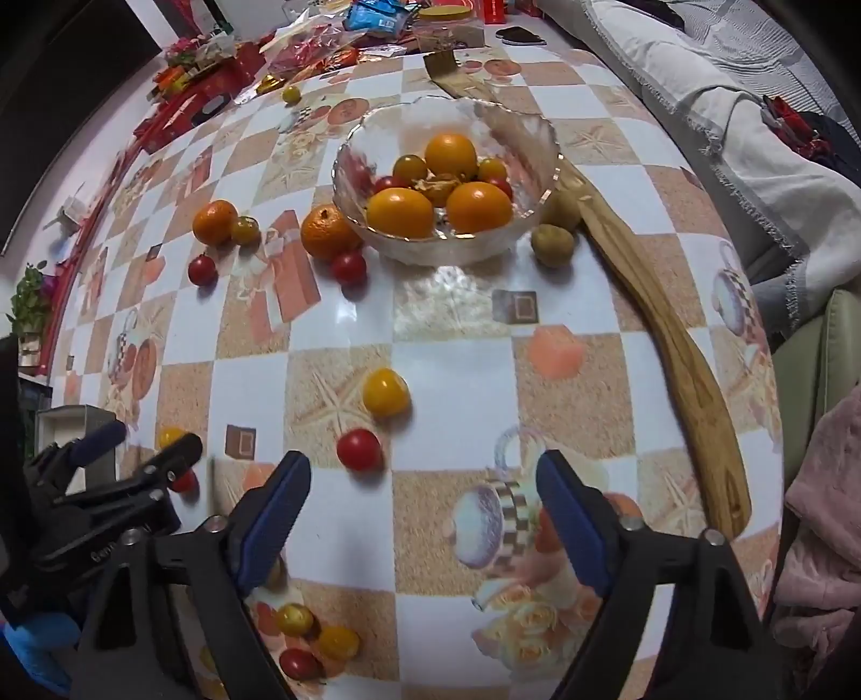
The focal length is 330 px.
1. open gripper how much for the red tomato @ (x=360, y=453)?
~2.1 centimeters
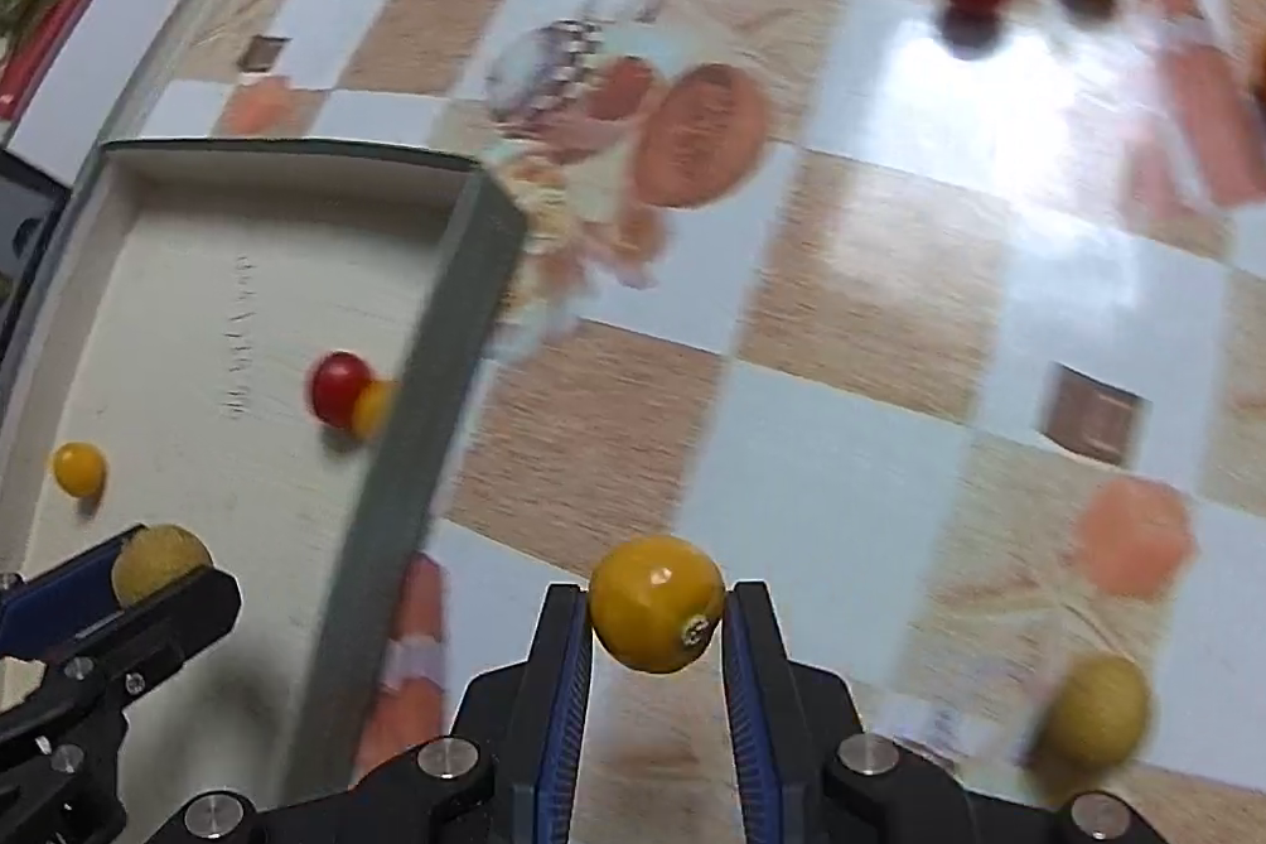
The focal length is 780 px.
2. open gripper how much for the yellow cherry tomato @ (x=653, y=592)?
~2.0 centimeters
